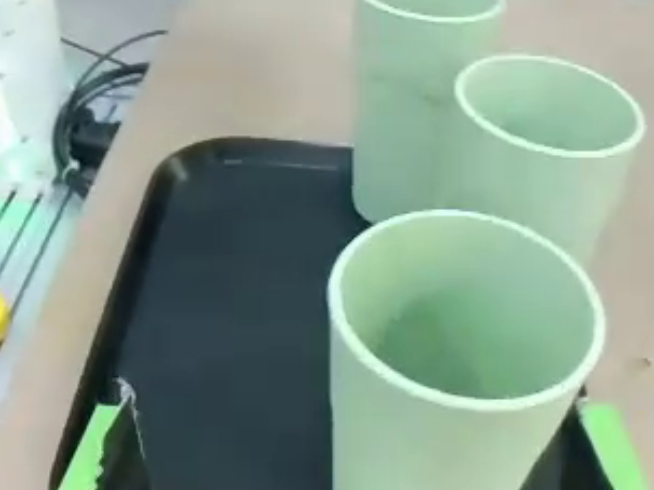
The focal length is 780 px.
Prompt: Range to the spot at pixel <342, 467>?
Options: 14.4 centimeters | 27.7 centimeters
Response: 27.7 centimeters

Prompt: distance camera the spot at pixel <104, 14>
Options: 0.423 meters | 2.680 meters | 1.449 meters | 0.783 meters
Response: 2.680 meters

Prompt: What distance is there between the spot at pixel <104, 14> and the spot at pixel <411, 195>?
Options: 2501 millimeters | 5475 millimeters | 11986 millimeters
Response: 2501 millimeters

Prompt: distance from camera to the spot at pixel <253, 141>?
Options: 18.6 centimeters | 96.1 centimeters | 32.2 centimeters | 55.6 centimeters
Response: 55.6 centimeters

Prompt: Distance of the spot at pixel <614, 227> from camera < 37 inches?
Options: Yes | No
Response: Yes

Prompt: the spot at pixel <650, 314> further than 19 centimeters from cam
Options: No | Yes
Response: Yes

